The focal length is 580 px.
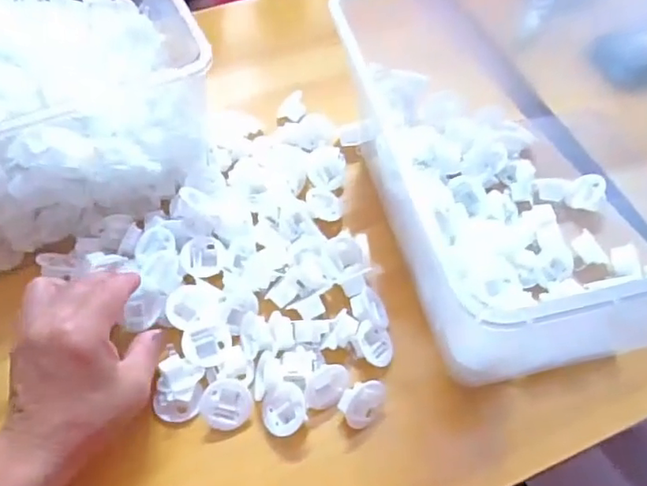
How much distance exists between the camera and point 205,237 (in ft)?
1.453

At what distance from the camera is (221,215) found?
0.449 m

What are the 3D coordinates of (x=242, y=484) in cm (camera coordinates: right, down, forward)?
(-5.1, 15.3, 36.8)

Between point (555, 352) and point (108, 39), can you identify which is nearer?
point (555, 352)

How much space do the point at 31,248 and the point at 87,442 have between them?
0.652 feet

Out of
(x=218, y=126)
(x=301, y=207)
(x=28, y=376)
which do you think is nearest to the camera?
(x=28, y=376)

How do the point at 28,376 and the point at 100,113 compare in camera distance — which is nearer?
the point at 28,376

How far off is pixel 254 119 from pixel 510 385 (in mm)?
335

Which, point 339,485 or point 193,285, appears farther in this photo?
point 193,285

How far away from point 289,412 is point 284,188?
19.2 centimetres

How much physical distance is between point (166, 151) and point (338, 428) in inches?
9.91

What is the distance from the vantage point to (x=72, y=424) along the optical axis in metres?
0.322

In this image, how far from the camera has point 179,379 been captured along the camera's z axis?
0.383 metres

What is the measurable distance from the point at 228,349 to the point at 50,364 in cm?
11.8

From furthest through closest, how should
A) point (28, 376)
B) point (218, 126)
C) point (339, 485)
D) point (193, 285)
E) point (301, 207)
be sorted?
point (218, 126), point (301, 207), point (193, 285), point (339, 485), point (28, 376)

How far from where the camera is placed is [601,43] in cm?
58.6

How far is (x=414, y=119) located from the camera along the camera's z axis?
1.559ft

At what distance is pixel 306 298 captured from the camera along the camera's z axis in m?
0.430

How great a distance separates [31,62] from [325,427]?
34.3 cm

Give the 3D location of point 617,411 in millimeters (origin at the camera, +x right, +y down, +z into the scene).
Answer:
(193, 111, 382)

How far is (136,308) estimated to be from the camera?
1.371 ft

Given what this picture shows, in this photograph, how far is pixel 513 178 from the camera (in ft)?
1.602

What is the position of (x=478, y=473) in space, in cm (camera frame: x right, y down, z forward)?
(9.9, 14.7, 37.1)
